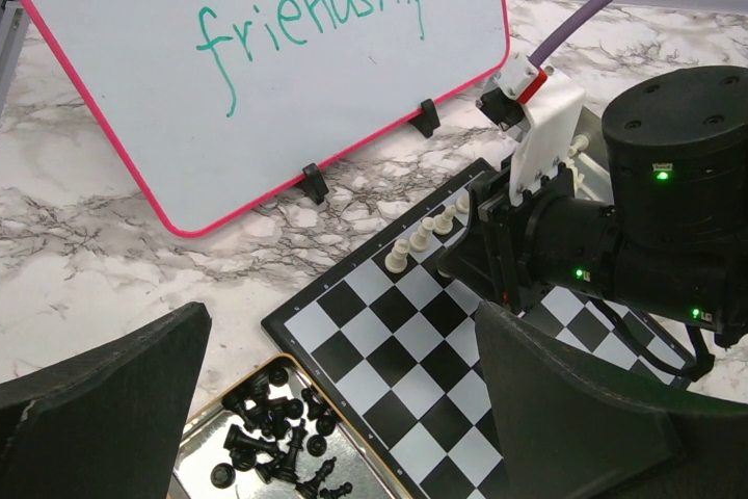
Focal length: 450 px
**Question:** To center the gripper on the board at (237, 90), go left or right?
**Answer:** left

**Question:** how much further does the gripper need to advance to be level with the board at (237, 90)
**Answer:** about 26 centimeters

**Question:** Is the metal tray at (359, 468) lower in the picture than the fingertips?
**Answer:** yes

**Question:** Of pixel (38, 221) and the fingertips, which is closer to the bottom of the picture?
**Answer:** the fingertips

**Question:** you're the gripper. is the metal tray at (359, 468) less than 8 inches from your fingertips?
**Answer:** no

